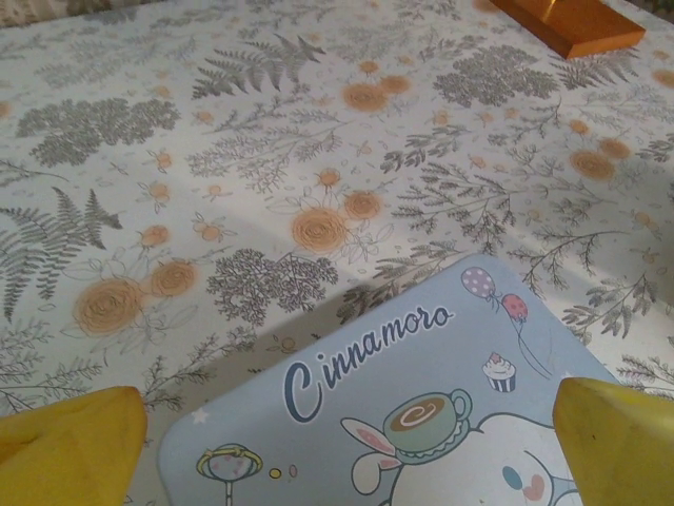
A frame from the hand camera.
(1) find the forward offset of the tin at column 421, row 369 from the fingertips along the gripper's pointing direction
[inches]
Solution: 2.4 in.
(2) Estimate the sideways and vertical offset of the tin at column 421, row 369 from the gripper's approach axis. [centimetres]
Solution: Shift 3.1 cm to the right and 4.5 cm down.
